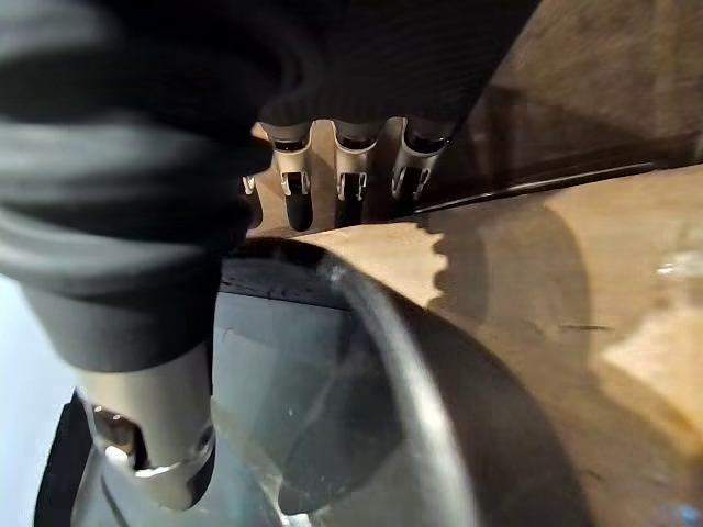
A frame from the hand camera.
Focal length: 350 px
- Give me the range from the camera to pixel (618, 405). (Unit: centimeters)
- Somewhere near 6 cm.
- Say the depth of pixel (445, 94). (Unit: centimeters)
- Looks like 8 cm.
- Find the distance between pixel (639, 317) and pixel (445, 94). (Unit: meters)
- My estimate is 0.06 m.
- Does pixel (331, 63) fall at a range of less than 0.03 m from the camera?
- No
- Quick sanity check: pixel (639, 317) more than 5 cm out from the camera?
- Yes
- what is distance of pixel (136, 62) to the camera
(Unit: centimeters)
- Maybe 4 cm.
